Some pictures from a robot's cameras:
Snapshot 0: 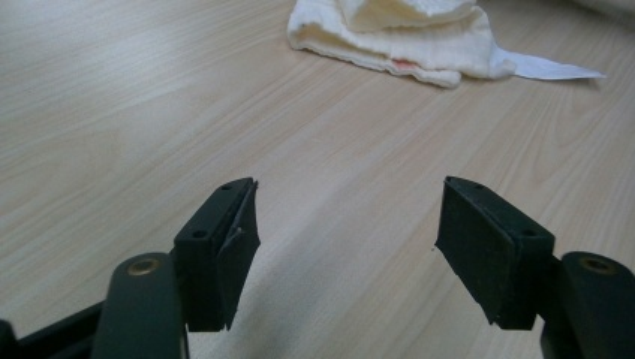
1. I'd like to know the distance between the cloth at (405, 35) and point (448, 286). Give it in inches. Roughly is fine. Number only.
7
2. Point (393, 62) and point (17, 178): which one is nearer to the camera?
point (17, 178)
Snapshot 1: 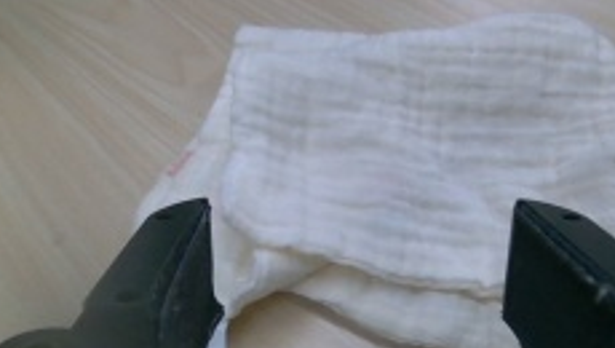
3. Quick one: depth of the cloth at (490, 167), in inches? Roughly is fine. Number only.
8
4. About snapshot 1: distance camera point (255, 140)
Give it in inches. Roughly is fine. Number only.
8
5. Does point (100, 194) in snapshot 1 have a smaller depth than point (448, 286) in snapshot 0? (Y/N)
N
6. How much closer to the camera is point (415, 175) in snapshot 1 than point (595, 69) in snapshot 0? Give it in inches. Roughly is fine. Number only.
2
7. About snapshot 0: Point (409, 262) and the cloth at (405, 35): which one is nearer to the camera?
point (409, 262)
